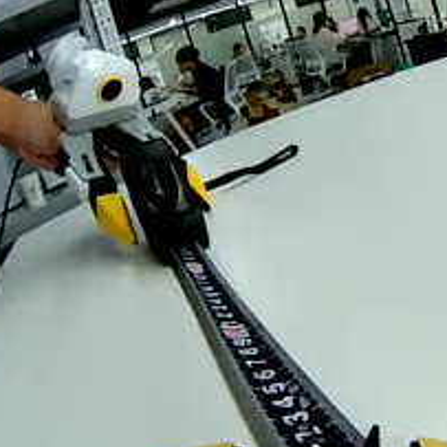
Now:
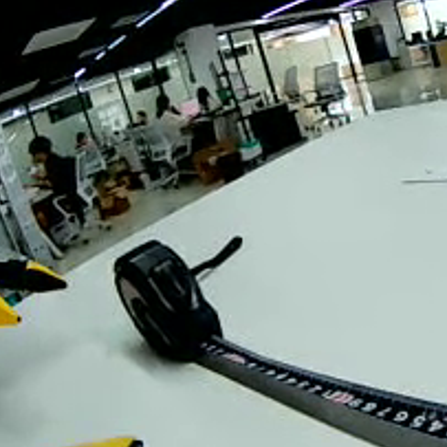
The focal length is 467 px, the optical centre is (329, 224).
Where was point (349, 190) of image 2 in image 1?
[432, 110]
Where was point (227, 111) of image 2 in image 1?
[385, 32]
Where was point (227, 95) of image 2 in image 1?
[387, 17]
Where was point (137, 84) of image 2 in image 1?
[299, 0]
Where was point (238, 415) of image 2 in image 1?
[162, 327]
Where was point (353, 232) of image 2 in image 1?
[403, 152]
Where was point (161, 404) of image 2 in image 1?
[120, 302]
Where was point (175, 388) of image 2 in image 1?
[139, 289]
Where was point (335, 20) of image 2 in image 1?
out of view
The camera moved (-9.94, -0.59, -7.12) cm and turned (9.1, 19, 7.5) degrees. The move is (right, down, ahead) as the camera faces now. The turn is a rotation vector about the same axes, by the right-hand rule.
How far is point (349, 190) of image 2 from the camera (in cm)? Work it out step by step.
Match in image 1: (432, 110)
Lens distortion: too large to triangulate
Estimated depth ≈ 63.1 cm
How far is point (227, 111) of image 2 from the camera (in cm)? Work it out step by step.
Match in image 1: (385, 32)
Lens distortion: too large to triangulate
Estimated depth ≈ 489.4 cm
